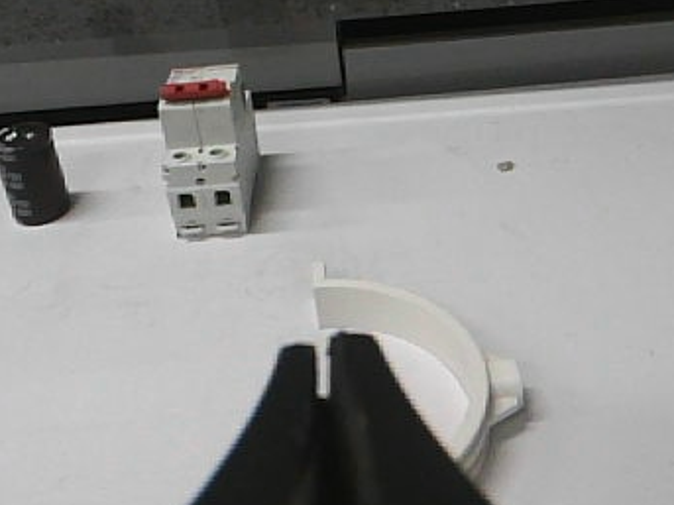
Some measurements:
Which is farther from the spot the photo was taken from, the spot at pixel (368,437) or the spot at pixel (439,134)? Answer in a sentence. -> Seen from the camera, of the spot at pixel (368,437) and the spot at pixel (439,134) the further one is the spot at pixel (439,134).
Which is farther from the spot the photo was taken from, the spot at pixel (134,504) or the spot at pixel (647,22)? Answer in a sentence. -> Seen from the camera, of the spot at pixel (134,504) and the spot at pixel (647,22) the further one is the spot at pixel (647,22).
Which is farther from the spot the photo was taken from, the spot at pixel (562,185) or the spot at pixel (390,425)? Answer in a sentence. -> Seen from the camera, of the spot at pixel (562,185) and the spot at pixel (390,425) the further one is the spot at pixel (562,185).
